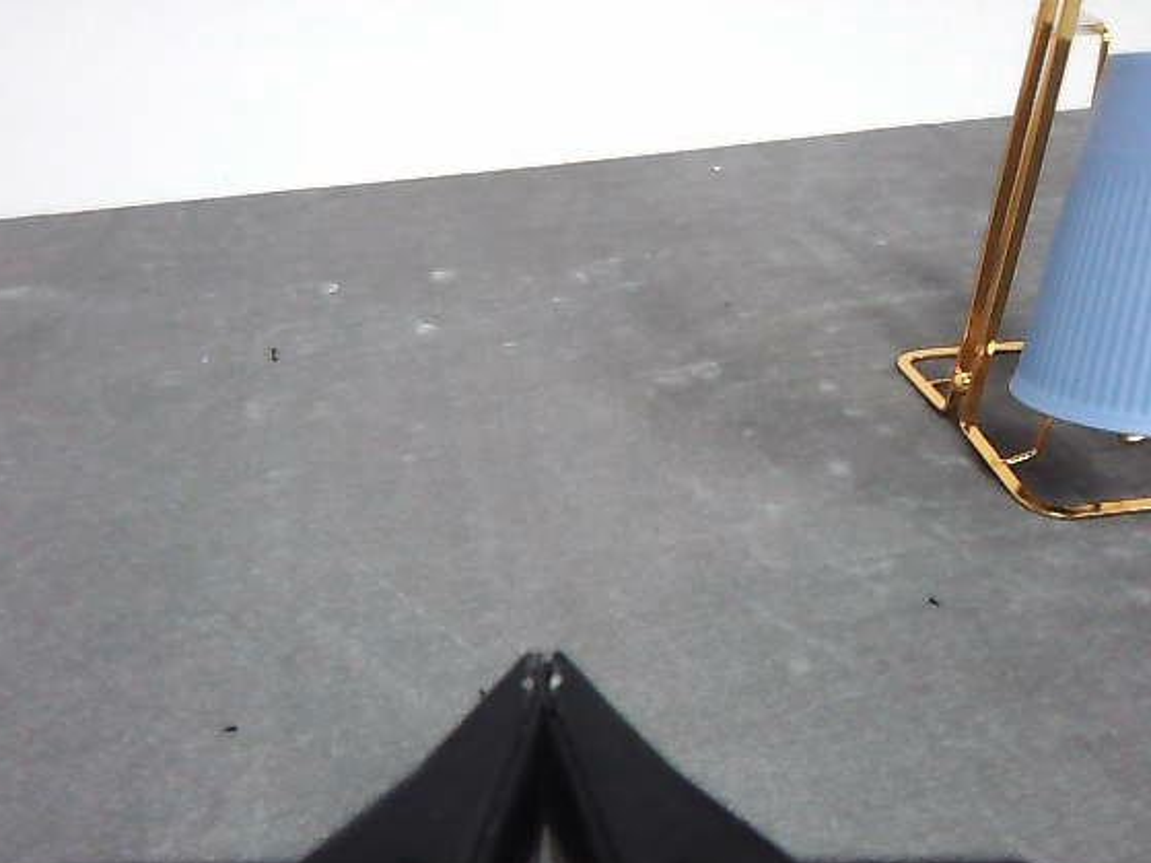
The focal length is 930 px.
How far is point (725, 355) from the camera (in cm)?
44.7
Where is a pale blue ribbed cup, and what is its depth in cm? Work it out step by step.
Location: (1100, 365)
Opposite edges: (1098, 93), (1098, 427)
Span in the image = 427 - 93 = 334 px
Physical span ≈ 10.3 cm
Depth = focal length × physical span / span in the image = 930 × 10.3 / 334 = 28.7 cm
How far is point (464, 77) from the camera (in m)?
0.669
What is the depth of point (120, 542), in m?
0.347
